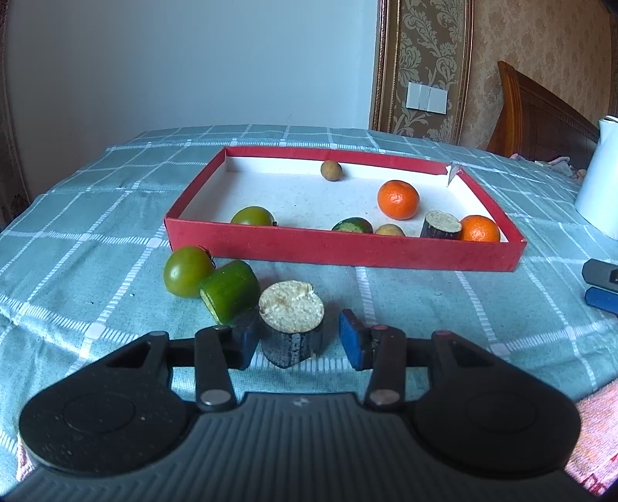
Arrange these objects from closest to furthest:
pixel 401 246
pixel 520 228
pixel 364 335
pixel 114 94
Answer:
pixel 364 335, pixel 401 246, pixel 520 228, pixel 114 94

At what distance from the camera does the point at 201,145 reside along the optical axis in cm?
48.5

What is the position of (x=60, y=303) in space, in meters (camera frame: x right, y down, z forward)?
(-0.186, 0.046, 0.162)

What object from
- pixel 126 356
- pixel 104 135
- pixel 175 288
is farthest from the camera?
pixel 104 135

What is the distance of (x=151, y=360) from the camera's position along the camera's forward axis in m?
0.073

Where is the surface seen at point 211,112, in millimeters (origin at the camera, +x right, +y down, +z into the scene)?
(-264, -393, 762)

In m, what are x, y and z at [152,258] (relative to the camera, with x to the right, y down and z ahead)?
(-0.122, 0.012, 0.216)

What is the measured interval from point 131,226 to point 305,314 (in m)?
0.212

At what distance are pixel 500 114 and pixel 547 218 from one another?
87.9cm

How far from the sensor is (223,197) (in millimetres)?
299

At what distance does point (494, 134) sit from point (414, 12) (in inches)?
24.80

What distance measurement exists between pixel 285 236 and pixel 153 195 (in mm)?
203

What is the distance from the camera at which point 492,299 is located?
19.1 cm

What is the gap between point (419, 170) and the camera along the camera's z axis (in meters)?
0.357

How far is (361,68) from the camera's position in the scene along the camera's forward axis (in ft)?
2.512

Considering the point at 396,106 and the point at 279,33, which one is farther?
the point at 396,106

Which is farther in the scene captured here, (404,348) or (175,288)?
(175,288)

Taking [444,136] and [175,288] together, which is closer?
[175,288]

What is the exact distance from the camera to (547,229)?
0.984 ft

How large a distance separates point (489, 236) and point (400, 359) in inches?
7.27

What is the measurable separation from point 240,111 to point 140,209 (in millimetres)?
616

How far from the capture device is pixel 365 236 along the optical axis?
0.647 feet

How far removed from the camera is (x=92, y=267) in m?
0.199
